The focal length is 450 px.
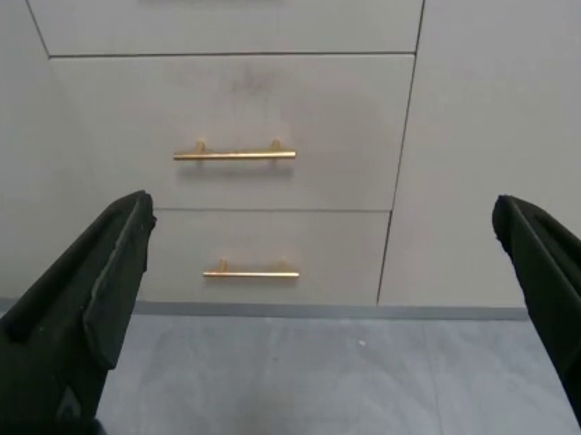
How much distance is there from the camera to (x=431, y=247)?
0.699m

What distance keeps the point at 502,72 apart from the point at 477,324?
477 millimetres

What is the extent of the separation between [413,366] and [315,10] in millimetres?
574

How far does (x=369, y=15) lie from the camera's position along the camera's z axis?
463 millimetres

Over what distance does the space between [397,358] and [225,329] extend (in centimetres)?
30.2

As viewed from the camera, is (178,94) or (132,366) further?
(132,366)

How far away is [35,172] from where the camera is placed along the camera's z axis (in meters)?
0.628

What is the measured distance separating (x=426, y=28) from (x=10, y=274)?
77.7 cm

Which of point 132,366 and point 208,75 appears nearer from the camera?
point 208,75

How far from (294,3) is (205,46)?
0.346ft

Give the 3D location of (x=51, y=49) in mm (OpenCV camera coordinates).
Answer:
(-264, -186, 500)

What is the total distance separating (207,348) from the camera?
786 mm

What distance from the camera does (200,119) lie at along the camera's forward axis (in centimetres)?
55.5

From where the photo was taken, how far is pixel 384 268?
29.00 inches

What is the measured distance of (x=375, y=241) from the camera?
27.28 inches

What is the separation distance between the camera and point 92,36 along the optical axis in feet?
1.600

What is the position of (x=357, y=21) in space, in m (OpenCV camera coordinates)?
(0.068, -0.203, 0.468)

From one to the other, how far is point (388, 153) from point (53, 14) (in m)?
0.409

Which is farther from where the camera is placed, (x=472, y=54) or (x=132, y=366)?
(x=132, y=366)

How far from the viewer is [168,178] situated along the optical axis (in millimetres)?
622

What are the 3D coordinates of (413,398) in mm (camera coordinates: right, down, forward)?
(196, 288, 720)
